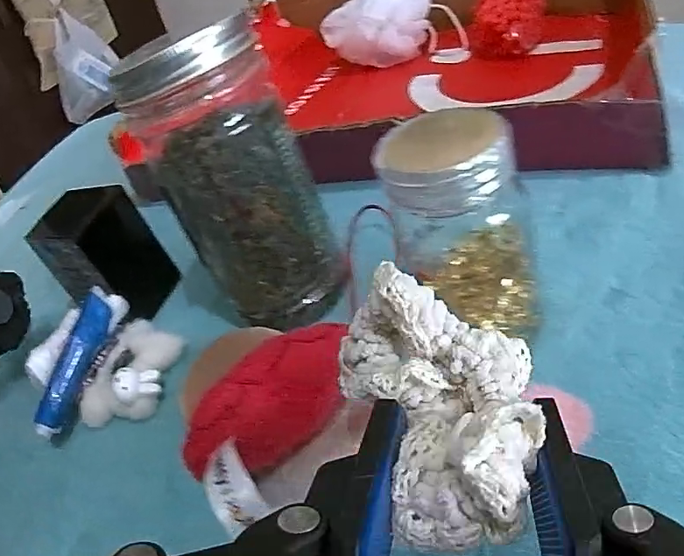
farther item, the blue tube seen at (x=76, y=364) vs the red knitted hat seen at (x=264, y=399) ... blue tube
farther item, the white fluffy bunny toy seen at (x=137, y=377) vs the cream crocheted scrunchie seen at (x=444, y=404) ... white fluffy bunny toy
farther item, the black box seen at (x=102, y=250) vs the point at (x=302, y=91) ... point at (x=302, y=91)
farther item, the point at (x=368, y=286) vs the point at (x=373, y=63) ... point at (x=373, y=63)
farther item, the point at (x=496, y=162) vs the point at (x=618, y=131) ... point at (x=618, y=131)
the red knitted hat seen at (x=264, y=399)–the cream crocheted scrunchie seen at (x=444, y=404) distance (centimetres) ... 6.0
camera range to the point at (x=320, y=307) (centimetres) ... 23.2
